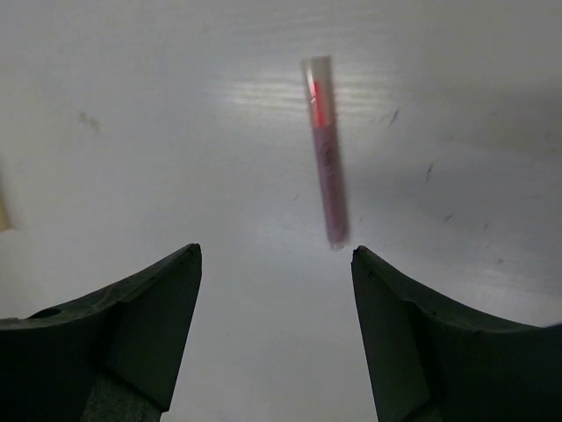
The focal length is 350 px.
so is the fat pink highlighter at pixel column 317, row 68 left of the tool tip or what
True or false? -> false
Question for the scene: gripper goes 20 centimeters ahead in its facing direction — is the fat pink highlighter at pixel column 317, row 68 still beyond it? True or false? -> false
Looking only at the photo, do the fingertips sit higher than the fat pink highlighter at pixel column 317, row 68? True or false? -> false
